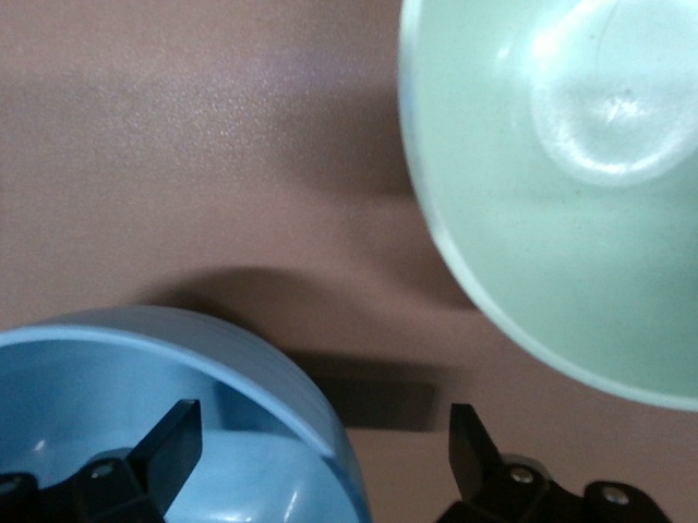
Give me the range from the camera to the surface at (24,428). That's 13.5 cm.
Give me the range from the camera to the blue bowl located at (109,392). That's 14.9 cm.
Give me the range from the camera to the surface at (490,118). That's 11.6 cm.
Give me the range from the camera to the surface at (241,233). That's 13.9 cm.
